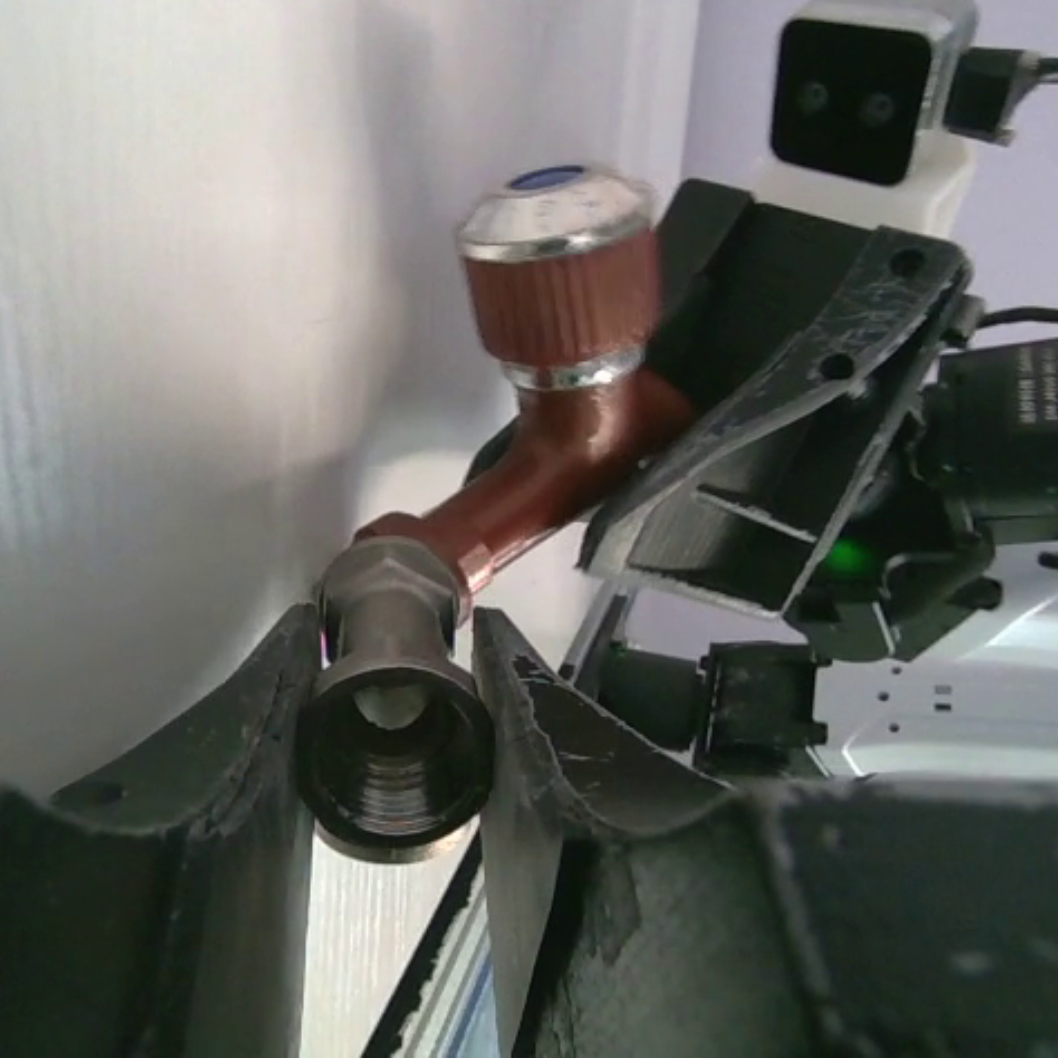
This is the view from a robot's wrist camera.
Query: For the ribbed knob, is its width over 80 millimeters? Answer yes or no.
Result: No
Query: What's the depth to the ribbed knob, in millimetres?
Result: 155 millimeters
